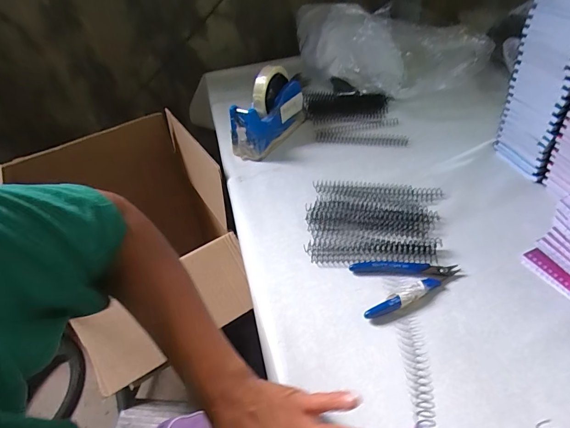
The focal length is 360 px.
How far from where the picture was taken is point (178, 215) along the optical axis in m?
1.01

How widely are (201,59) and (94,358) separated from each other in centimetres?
83.3

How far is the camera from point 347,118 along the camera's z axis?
68.6 cm

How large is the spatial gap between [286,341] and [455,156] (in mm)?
407

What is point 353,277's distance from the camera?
420mm

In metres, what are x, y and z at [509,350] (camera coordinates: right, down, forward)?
(0.216, 0.131, 0.344)

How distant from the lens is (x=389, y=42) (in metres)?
0.66

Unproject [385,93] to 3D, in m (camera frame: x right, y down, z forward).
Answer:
(0.195, -0.233, 0.693)

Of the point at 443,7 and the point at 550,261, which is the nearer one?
the point at 550,261

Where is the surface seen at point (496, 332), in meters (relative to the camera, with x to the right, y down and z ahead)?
(0.212, 0.118, 0.358)

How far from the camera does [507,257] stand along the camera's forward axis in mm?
425

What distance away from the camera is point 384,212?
0.49 metres

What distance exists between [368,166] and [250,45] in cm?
69.6

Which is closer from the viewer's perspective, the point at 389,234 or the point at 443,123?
the point at 389,234

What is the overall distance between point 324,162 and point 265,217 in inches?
5.85

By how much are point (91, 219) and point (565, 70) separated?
53.7 cm

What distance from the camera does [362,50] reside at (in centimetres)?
67.2

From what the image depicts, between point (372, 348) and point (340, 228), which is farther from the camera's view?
point (340, 228)

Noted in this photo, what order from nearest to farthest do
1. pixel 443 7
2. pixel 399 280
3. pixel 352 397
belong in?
1. pixel 352 397
2. pixel 399 280
3. pixel 443 7

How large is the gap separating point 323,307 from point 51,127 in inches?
38.89

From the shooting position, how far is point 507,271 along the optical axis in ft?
1.35

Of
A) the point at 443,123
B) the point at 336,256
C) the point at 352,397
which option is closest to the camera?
the point at 352,397

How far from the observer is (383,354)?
1.149 feet
